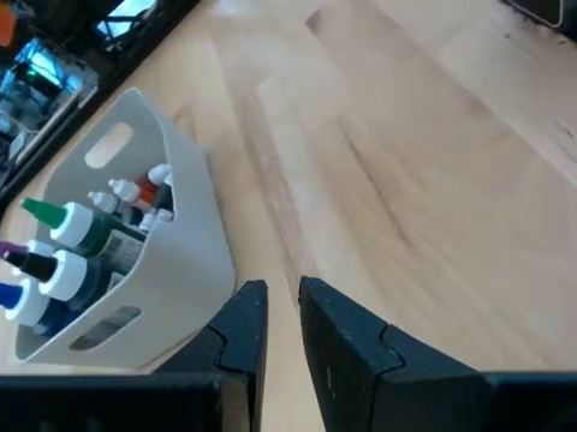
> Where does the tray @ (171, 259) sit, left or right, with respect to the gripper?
Left.
